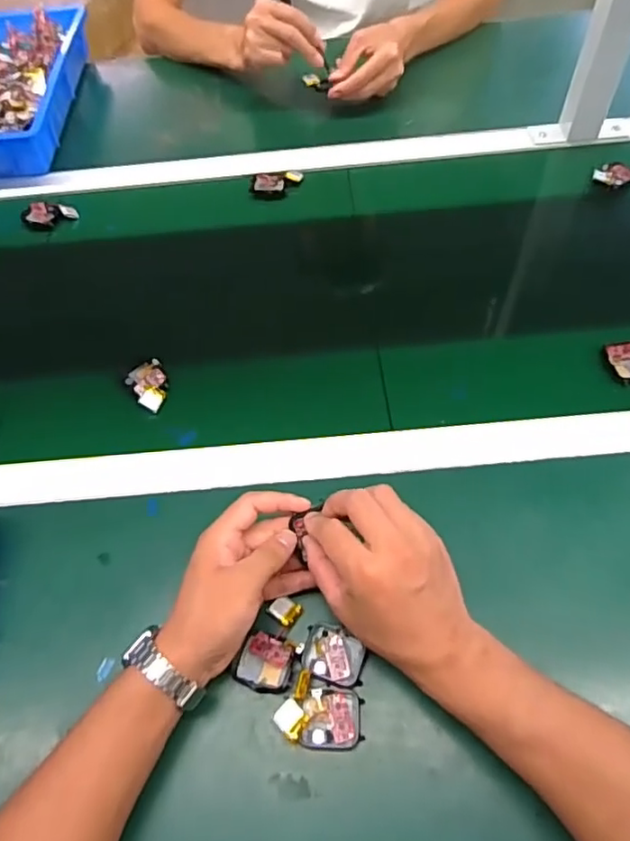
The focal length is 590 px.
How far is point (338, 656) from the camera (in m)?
0.43
